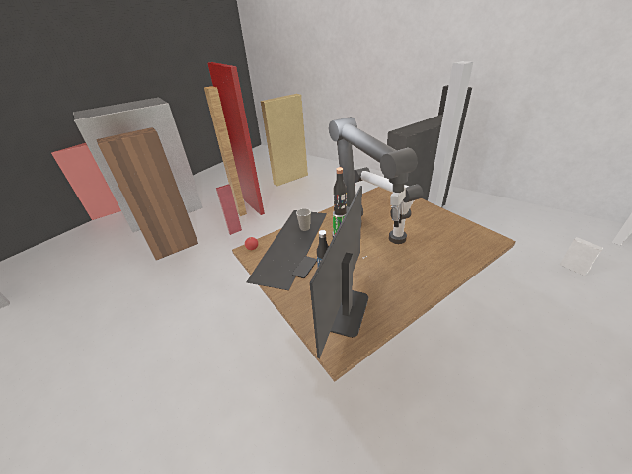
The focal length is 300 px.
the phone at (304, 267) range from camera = 139 cm
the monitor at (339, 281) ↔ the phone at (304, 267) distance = 39 cm
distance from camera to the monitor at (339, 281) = 102 cm
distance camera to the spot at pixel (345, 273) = 102 cm
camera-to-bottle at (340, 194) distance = 138 cm
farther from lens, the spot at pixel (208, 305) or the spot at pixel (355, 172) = The spot at pixel (208, 305)
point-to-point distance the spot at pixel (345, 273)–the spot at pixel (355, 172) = 77 cm
